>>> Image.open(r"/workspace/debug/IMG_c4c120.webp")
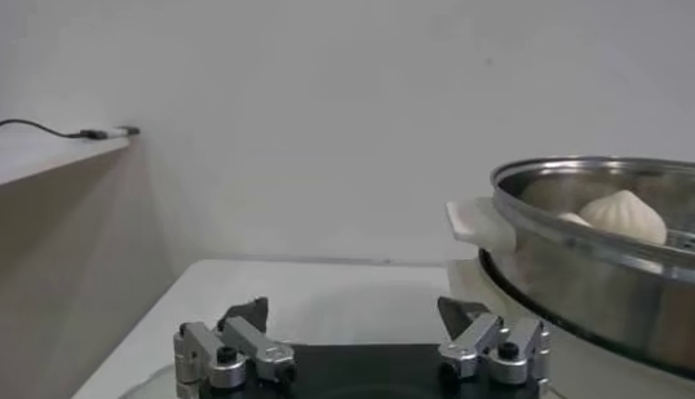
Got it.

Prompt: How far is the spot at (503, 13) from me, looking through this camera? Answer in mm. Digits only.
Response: 593

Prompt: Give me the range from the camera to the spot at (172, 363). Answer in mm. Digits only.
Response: 466

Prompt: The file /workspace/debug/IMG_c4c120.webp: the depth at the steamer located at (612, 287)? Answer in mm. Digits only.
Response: 252

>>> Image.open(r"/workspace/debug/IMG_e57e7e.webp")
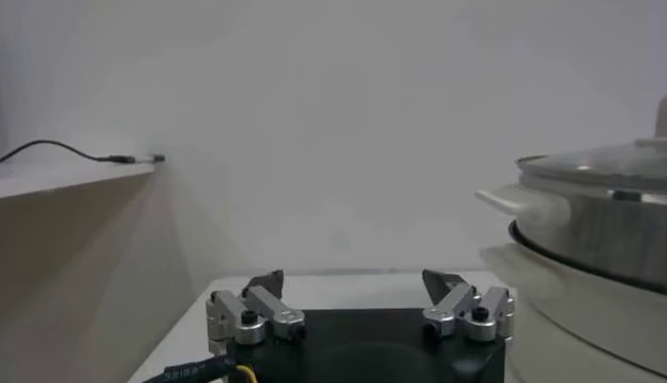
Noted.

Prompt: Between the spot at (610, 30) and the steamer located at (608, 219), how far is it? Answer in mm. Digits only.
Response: 509

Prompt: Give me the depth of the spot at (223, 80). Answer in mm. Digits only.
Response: 597

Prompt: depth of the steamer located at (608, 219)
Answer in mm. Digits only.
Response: 232

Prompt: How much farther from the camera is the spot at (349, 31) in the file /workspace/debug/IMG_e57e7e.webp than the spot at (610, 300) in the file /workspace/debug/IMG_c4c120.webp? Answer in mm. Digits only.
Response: 321

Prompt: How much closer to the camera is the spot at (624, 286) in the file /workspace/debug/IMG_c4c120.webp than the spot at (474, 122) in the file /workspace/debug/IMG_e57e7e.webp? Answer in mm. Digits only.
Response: 347

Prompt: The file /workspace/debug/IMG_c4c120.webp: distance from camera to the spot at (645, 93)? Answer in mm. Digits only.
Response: 612

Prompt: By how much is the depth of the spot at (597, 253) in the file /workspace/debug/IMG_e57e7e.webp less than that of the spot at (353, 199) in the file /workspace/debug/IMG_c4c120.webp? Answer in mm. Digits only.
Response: 450

